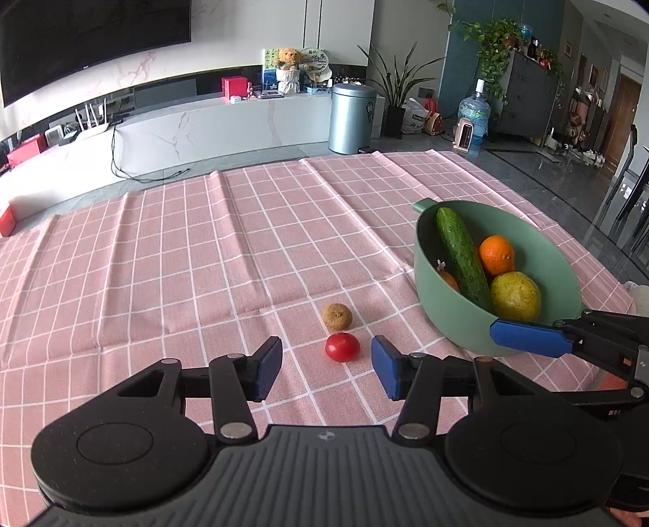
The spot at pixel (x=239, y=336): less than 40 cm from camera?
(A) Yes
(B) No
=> (A) Yes
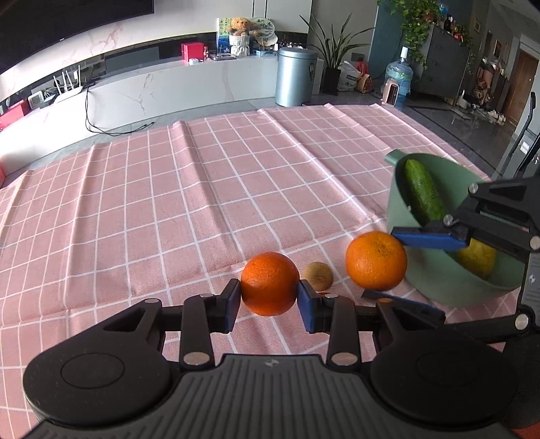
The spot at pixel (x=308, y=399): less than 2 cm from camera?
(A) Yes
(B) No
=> (B) No
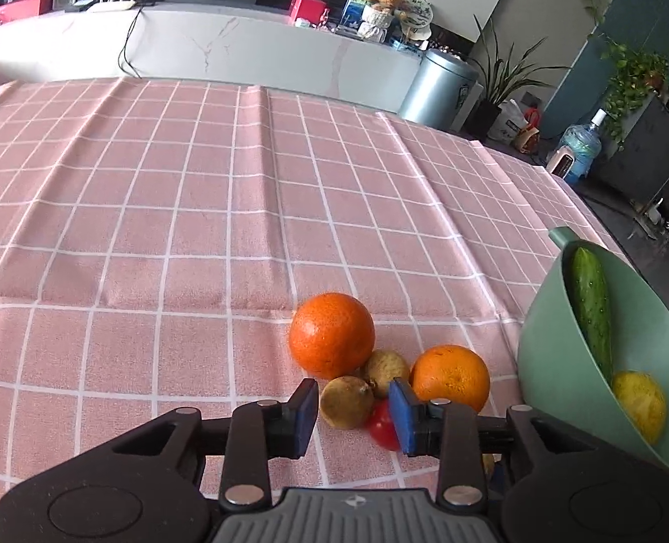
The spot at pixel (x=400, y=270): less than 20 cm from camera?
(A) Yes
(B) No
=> (B) No
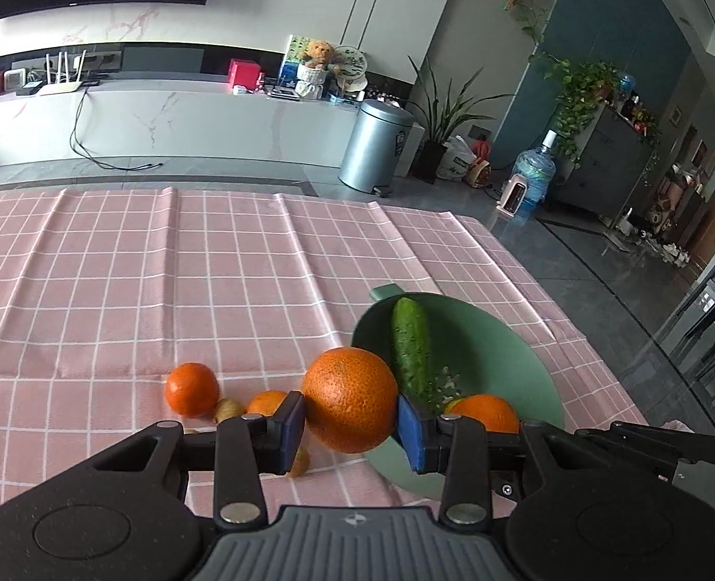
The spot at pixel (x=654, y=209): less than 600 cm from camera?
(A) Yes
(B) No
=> (A) Yes
